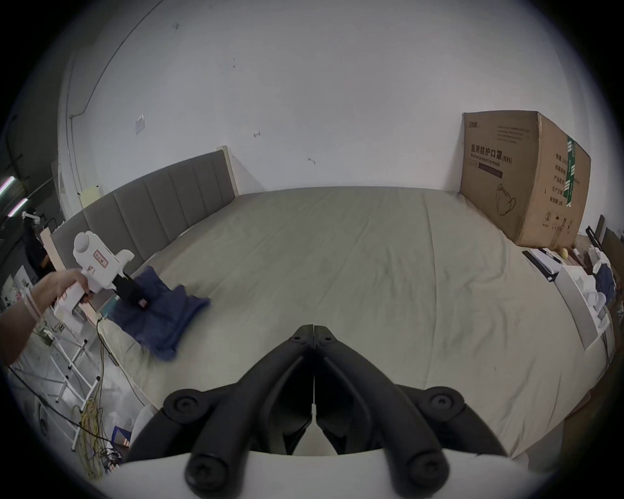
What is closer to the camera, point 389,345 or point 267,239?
point 389,345

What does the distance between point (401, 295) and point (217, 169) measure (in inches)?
46.87

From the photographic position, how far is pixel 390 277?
383mm

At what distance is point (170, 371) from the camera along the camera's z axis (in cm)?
22.9

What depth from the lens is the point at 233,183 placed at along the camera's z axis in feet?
3.930

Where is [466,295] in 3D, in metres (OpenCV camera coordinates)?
(0.330, 0.097, 0.296)

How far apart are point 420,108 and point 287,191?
36.27 inches

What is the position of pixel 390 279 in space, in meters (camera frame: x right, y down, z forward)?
(0.173, 0.065, 0.377)

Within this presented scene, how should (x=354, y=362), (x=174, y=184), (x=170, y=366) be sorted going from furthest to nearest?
(x=174, y=184), (x=170, y=366), (x=354, y=362)

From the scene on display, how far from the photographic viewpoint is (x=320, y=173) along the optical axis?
1.055 meters

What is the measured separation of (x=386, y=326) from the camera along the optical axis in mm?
286

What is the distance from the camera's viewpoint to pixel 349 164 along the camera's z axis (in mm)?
980

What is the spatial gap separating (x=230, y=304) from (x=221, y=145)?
120.3cm

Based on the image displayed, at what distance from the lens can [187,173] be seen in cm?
79.1

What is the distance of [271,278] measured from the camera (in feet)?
1.419

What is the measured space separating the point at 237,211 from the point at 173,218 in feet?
1.122

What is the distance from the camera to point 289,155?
1.033 m

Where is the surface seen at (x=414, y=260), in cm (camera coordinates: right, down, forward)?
(25.9, 2.6, 41.8)

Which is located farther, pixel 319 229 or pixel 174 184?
pixel 174 184

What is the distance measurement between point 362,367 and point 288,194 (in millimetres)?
1032

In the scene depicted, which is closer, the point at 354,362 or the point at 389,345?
the point at 354,362

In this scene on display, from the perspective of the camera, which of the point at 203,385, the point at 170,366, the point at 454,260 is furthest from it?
the point at 454,260

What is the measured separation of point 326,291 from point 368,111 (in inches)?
37.97
